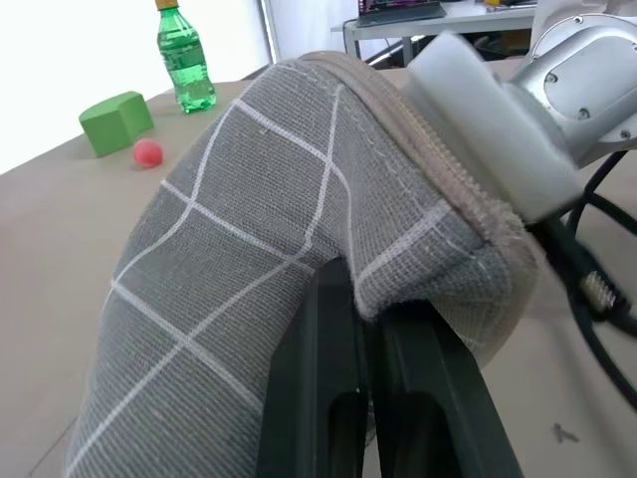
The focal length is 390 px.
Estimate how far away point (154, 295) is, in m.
0.096
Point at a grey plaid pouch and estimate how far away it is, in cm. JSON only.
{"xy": [319, 166], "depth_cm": 9.6}
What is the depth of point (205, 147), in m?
0.111
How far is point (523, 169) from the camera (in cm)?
8.1
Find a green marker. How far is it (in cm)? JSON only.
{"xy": [177, 39], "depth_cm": 55.8}
